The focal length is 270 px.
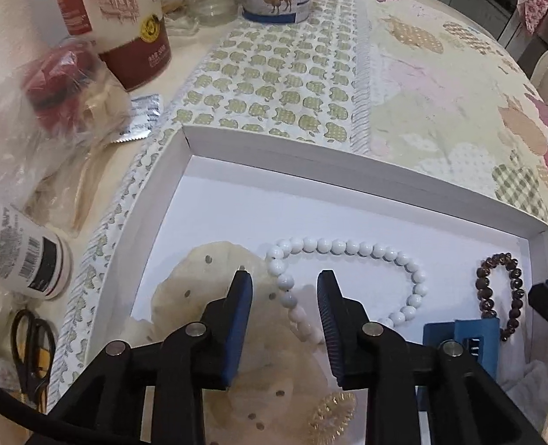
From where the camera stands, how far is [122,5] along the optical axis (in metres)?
0.151

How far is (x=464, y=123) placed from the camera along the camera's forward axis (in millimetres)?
236

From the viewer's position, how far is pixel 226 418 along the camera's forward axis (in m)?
0.102

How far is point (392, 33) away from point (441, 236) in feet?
1.077

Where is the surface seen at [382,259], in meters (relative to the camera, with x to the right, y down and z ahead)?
(0.073, 0.025, 0.171)

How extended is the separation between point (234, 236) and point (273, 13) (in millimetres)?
302

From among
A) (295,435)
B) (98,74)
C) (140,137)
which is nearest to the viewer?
(295,435)

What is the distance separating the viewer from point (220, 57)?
0.836 feet

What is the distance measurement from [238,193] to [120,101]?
0.435ft

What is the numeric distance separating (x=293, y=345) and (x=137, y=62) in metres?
0.284

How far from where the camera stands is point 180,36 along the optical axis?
11.00 inches

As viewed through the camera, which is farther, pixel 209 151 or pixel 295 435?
pixel 209 151

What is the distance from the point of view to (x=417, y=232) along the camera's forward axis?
179 millimetres

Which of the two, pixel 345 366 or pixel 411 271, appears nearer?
pixel 345 366

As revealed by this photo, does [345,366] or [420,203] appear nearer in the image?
[345,366]

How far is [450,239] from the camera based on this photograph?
0.178 metres

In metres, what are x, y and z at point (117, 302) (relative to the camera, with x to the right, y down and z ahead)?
(-0.094, 0.049, 0.137)

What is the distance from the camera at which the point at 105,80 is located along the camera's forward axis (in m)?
0.166

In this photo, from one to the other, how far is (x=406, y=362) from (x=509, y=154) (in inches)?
12.49

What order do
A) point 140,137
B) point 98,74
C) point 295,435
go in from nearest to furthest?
point 295,435
point 98,74
point 140,137

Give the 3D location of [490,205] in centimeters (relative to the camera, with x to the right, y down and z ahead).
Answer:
(17.2, -1.1, 16.3)

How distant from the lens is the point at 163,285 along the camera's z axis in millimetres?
131

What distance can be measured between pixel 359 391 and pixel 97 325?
157mm
